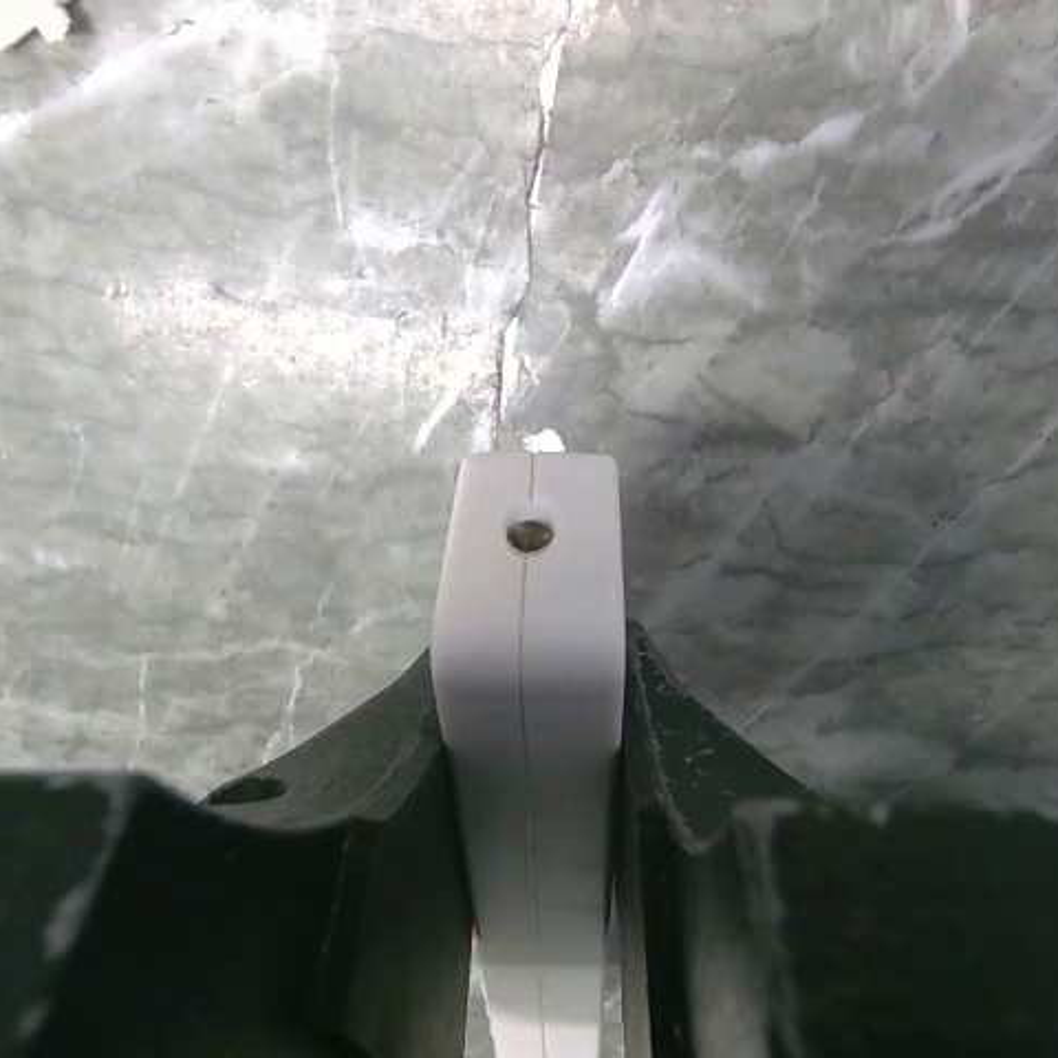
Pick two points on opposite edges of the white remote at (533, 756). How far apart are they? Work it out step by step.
True span ≈ 1.9 cm
Edge pixels: (448, 756), (616, 756)
Apparent span = 616 - 448 = 168 px
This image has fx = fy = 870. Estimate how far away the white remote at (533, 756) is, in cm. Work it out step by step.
Distance = focal length * true span / apparent span = 870 * 1.9 / 168 = 9.8 cm
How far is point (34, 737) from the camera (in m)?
0.195
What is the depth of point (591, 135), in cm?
12.7
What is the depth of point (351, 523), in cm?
16.1
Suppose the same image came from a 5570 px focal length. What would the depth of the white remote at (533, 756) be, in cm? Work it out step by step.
Distance = focal length * true span / apparent span = 5570 * 1.9 / 168 = 63.0 cm
